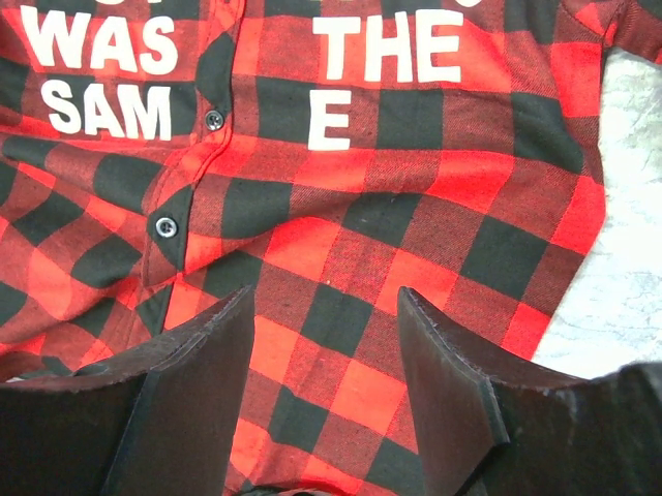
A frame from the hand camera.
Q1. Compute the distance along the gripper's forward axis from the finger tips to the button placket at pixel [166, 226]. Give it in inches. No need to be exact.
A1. 3

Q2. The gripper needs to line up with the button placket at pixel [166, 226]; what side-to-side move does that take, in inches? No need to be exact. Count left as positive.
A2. 4

